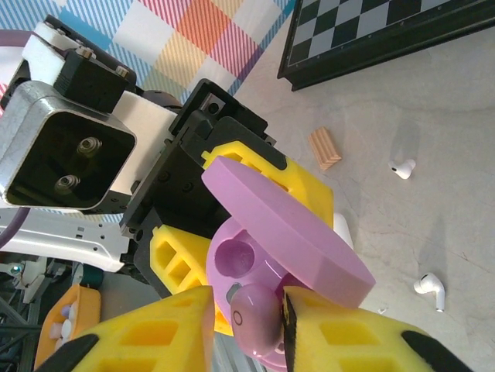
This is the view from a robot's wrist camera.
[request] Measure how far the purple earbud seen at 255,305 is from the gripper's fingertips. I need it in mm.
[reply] 9 mm
